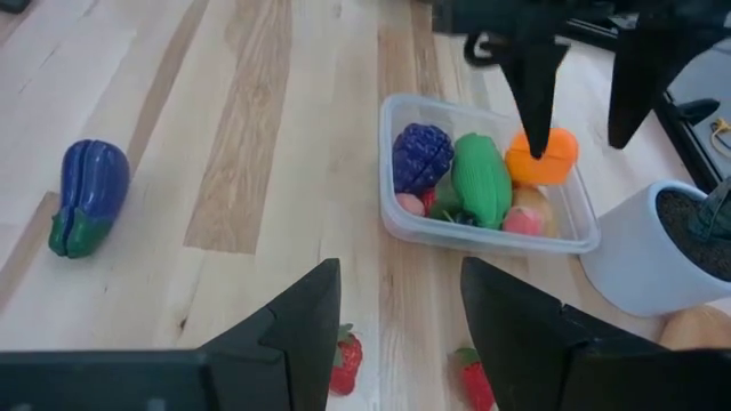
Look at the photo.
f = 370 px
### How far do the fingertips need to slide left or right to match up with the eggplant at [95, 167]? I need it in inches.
Probably 6.8 inches to the left.

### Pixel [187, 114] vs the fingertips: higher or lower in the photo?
Pixel [187, 114] is higher in the photo.

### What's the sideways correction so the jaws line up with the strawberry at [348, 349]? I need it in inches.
For the strawberry at [348, 349]: 0.8 inches to the left.

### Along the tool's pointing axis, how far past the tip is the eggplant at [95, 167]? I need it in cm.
11.6 centimetres forward.

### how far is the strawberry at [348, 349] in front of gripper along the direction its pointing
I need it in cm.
Looks like 7.0 centimetres.

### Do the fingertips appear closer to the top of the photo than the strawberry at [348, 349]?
Yes.

